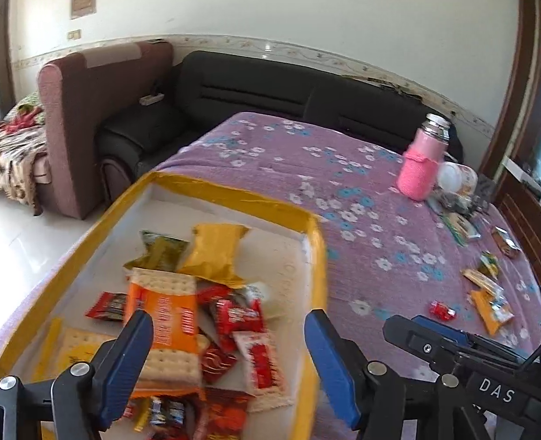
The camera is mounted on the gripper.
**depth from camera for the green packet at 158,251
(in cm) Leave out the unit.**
24.6

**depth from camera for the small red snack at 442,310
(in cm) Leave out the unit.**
29.5

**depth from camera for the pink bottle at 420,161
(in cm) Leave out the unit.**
48.5

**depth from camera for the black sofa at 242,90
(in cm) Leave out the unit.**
145.0

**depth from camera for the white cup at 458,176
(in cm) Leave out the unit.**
57.9

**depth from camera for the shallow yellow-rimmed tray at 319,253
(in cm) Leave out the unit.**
28.7

